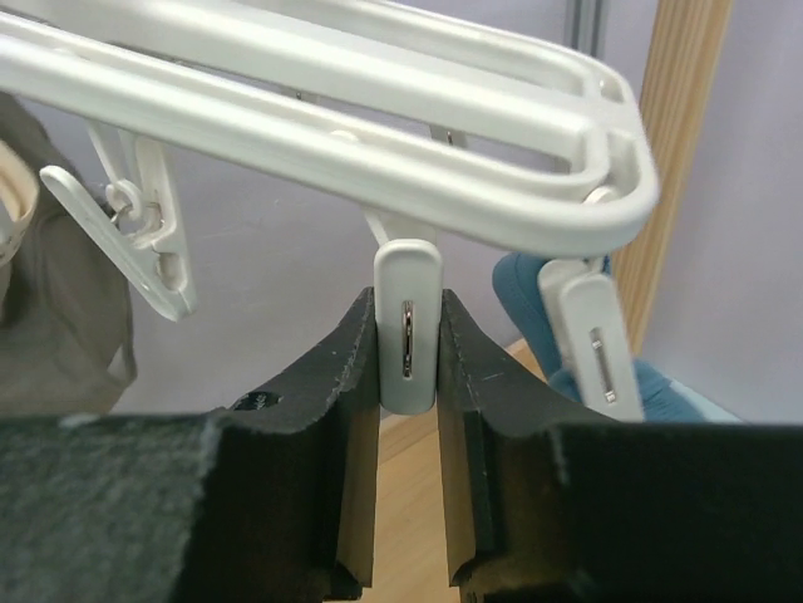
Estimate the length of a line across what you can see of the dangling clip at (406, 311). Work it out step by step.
True size ≈ 1.5 cm
Endpoints: (376, 314), (441, 308)
Size in pixels = sqrt((441 - 376)^2 + (314 - 308)^2) = 65 px
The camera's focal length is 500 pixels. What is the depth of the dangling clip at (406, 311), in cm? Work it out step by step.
Depth = focal length * true size / size in pixels = 500 * 1.5 / 65 = 11.5 cm
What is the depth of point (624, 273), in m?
0.41
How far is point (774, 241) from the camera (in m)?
0.41
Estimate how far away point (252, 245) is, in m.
0.44
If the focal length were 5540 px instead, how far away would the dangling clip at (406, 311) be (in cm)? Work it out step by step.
Depth = focal length * true size / size in pixels = 5540 * 1.5 / 65 = 127.8 cm
